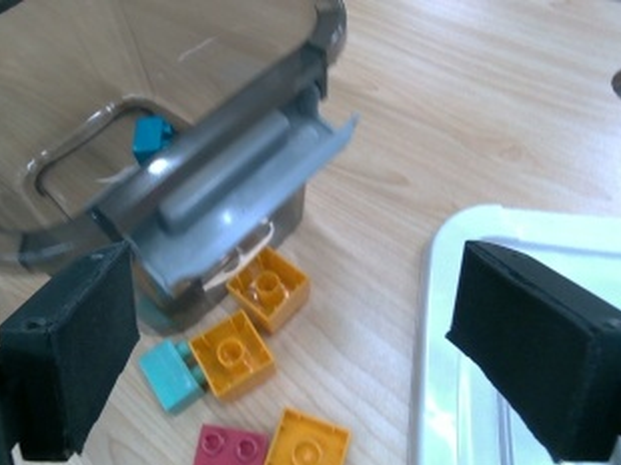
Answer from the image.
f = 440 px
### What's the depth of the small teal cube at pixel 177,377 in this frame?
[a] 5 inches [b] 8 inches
[b]

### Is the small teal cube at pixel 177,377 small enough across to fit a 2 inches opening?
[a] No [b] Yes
[b]

